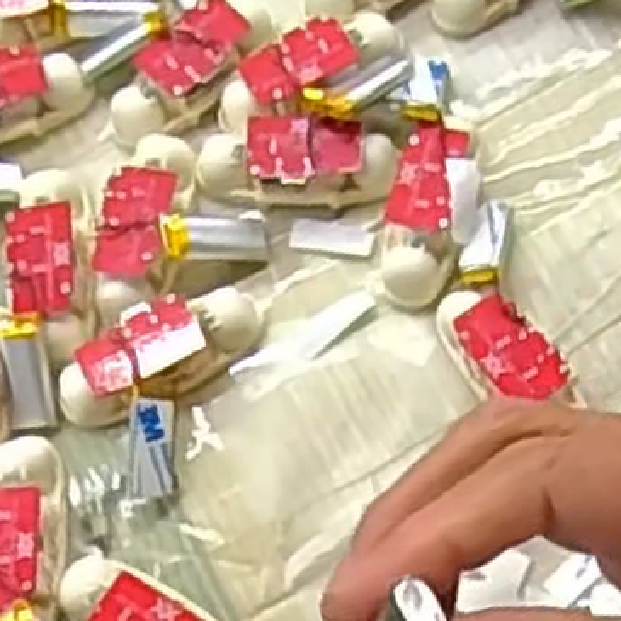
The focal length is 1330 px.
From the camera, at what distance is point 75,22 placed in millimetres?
450

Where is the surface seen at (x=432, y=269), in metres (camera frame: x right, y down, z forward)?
(0.038, -0.012, 0.406)

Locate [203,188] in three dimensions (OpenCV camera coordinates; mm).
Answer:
(-34, -39, 436)

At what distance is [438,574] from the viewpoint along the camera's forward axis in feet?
0.800

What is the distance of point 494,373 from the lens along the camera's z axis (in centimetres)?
38.3

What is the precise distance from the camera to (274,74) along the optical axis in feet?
1.415

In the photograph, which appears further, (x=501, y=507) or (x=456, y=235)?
(x=456, y=235)

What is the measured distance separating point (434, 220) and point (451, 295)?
2.3cm

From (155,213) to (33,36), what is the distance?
0.270 feet

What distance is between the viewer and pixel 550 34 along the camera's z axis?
1.461ft

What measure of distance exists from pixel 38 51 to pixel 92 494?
0.484ft

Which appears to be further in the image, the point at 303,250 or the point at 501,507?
the point at 303,250

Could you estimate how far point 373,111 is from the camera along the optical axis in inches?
17.03

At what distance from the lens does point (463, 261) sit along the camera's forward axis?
40.3 centimetres

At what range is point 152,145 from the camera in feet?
1.425

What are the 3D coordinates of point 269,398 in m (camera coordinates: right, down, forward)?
(-0.012, 0.027, 0.410)

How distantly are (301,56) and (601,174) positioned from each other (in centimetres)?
10.3

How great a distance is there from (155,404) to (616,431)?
0.170 meters

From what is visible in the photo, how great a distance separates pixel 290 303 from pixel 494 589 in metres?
0.111

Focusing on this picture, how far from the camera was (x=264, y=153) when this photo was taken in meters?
0.418
